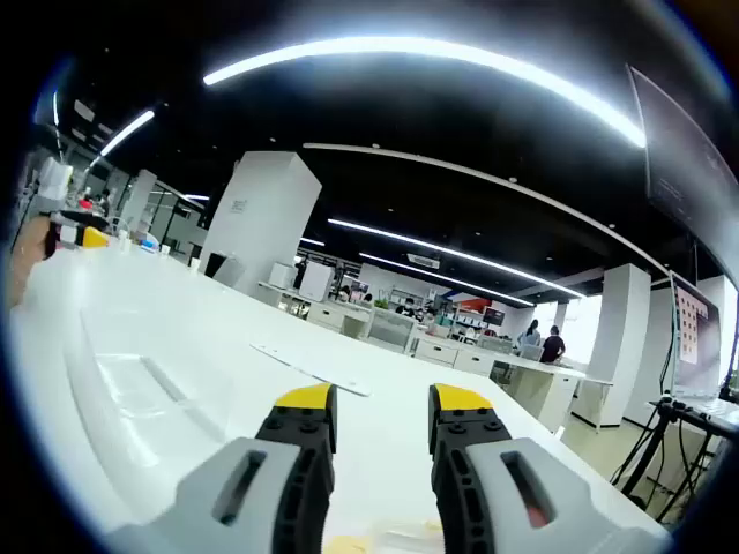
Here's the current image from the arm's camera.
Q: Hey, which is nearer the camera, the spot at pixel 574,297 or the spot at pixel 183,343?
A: The spot at pixel 183,343.
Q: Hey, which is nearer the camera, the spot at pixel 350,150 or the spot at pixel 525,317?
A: The spot at pixel 350,150.
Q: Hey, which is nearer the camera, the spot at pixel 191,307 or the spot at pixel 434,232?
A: The spot at pixel 191,307.
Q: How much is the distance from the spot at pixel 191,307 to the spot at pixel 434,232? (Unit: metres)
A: 4.22 metres.
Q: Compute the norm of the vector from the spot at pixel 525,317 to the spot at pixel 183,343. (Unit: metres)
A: 5.53 metres.
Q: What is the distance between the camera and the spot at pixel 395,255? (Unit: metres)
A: 4.76 metres.
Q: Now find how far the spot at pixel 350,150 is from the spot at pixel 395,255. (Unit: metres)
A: 2.48 metres.
